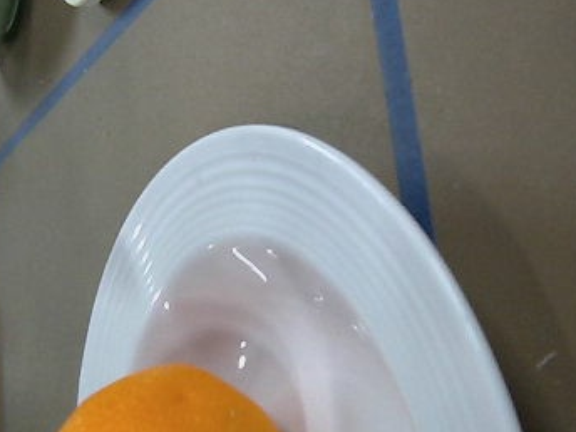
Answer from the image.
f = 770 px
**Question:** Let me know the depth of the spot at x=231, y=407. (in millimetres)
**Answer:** 211

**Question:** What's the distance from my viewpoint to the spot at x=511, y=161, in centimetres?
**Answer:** 18.4

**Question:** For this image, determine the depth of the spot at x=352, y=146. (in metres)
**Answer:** 0.231

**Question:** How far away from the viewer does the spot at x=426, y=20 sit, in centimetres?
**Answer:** 20.9

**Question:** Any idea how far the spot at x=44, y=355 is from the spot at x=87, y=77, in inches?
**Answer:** 6.1

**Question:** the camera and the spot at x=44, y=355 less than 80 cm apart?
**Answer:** yes

